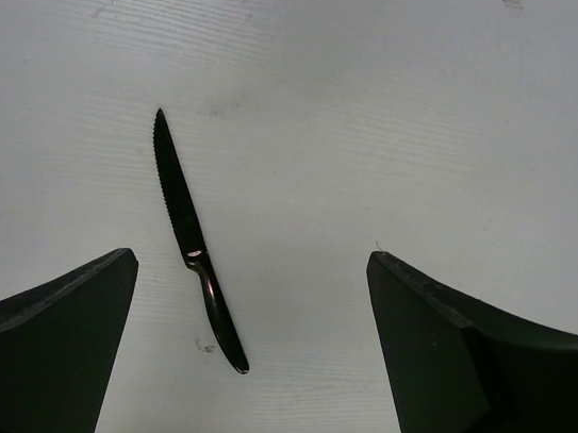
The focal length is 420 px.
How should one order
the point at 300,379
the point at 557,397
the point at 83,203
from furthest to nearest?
the point at 300,379 → the point at 83,203 → the point at 557,397

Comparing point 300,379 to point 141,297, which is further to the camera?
point 300,379

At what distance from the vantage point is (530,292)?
38.0 centimetres

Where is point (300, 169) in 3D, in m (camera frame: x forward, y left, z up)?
(0.314, -0.008, 0.035)

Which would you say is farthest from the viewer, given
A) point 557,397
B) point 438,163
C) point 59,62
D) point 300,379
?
point 300,379

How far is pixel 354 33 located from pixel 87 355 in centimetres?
27.3

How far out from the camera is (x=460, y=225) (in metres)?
0.35

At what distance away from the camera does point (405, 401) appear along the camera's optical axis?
0.11m

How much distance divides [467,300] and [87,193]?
0.27 meters

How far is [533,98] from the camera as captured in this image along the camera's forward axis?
33.7cm

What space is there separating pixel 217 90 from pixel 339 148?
9.9 centimetres

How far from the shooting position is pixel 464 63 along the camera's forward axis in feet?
1.05

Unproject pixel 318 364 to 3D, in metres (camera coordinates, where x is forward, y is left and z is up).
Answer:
(0.355, -0.025, -0.125)

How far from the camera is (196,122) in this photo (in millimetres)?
291

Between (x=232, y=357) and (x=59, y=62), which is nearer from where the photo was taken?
(x=59, y=62)

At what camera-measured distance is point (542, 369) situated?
2.31 inches

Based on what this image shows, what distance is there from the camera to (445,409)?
0.09 meters

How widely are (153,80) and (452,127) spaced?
227 mm

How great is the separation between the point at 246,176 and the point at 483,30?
20.9 centimetres

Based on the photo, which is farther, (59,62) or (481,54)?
(481,54)

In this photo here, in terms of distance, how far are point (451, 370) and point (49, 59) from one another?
0.29 meters

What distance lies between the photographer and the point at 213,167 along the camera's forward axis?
0.30m

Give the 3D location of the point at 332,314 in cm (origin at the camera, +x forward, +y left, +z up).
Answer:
(34.7, -3.6, -8.1)
